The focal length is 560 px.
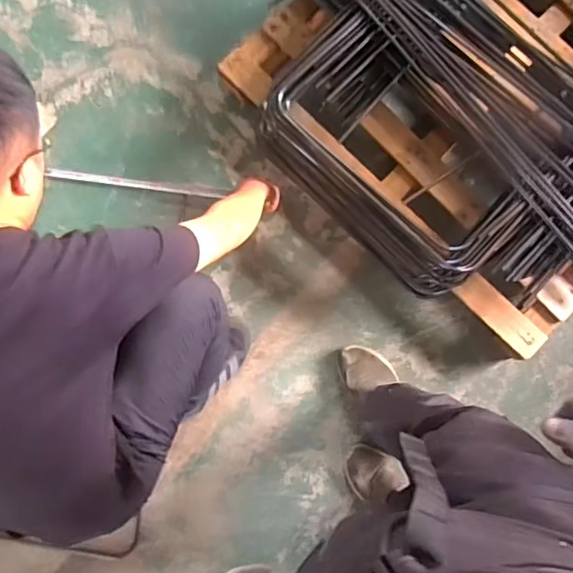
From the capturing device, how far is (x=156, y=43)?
4.884 ft

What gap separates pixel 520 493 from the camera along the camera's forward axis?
506mm

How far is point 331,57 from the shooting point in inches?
47.35

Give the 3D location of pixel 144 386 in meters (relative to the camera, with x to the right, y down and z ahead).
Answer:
(-0.232, 0.167, 1.002)

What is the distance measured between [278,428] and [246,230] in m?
0.526

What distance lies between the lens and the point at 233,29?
1472mm

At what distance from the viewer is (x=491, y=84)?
1161 millimetres

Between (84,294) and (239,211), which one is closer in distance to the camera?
(84,294)

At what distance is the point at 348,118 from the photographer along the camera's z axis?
51.11 inches

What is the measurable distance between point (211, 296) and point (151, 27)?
874 mm

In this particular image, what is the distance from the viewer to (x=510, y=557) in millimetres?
389

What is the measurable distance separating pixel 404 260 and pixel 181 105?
2.366 ft

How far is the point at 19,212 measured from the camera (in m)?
0.839

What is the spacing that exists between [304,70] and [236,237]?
403 millimetres

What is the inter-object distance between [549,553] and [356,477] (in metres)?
0.967

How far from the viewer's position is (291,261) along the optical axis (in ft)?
4.731

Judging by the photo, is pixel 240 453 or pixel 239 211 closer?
pixel 239 211

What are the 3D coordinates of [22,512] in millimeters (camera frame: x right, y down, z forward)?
(-414, 360, 984)

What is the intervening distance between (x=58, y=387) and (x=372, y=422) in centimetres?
70.4

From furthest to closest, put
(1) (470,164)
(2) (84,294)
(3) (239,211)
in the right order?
(1) (470,164) > (3) (239,211) > (2) (84,294)

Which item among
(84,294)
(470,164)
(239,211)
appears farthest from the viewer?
(470,164)

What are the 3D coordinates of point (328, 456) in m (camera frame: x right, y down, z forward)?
(0.113, 0.411, 1.389)
